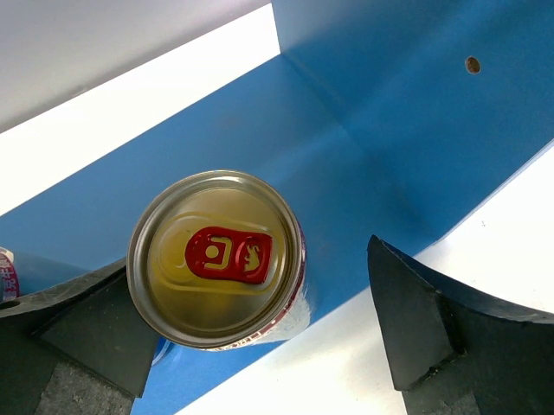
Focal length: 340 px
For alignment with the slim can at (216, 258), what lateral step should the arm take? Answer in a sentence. In the left-right direction, the slim can at (216, 258) is displaced from the claw by 1.3 cm left.
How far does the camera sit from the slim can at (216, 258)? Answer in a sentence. Seen from the camera, the slim can at (216, 258) lies at a depth of 9.3 cm.
